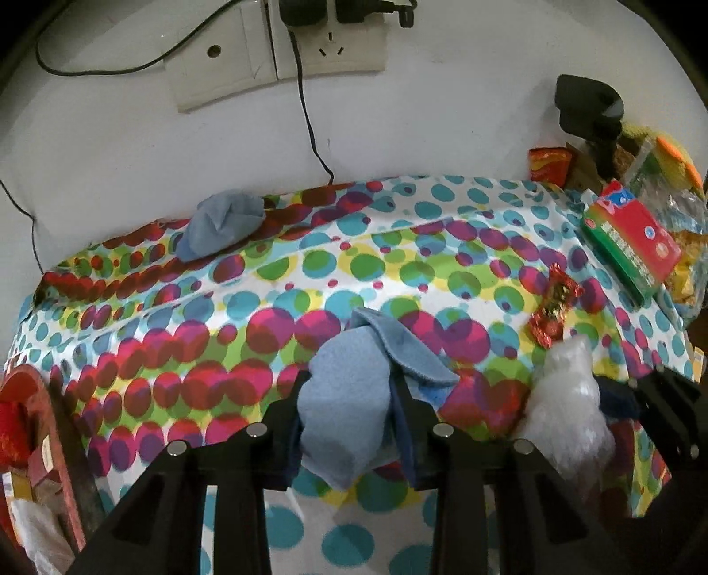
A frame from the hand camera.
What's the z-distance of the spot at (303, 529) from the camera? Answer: 0.094 m.
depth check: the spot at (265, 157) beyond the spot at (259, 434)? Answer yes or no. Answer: Yes.
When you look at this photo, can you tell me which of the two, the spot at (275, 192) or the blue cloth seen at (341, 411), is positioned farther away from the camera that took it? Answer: The spot at (275, 192).
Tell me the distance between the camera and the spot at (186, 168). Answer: 0.190 m.
